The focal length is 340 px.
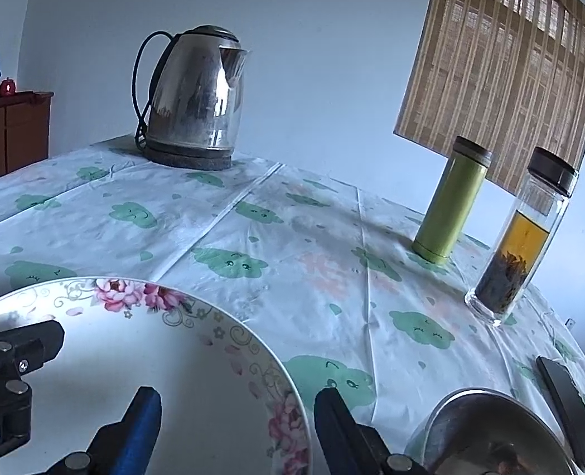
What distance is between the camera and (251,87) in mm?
1656

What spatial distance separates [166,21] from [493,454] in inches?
82.15

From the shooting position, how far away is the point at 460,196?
43.9 cm

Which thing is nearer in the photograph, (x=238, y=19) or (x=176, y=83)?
(x=176, y=83)

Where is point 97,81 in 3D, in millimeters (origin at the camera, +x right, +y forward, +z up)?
(-1120, 1712, 1034)

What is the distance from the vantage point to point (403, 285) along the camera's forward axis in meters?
0.362

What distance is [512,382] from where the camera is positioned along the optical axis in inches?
10.46

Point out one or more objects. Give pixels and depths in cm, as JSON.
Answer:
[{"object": "pink-flowered plate", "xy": [188, 424], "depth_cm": 13.9}, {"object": "table", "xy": [288, 257], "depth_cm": 33.4}]

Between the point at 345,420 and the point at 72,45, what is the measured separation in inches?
96.42

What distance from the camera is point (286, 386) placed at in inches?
5.46

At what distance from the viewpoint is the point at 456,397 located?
0.134m

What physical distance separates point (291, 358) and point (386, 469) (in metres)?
0.143

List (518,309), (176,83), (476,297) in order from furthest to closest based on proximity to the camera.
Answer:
1. (176,83)
2. (518,309)
3. (476,297)

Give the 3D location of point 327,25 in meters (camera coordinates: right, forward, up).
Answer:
(0.219, 1.489, 1.079)

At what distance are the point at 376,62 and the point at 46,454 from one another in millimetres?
1824

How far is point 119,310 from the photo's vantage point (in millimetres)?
167

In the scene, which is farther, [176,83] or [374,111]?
[374,111]

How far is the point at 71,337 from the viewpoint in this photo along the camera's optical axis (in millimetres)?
150
